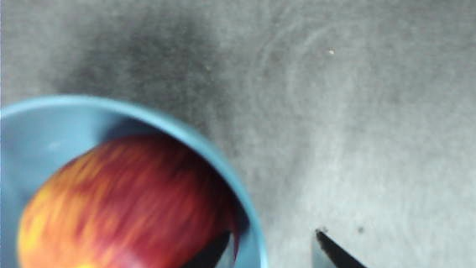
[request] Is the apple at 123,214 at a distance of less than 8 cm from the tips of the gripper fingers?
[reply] Yes.
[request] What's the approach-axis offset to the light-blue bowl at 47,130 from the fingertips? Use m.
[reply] 0.027 m.
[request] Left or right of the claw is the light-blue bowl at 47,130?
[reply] Left.
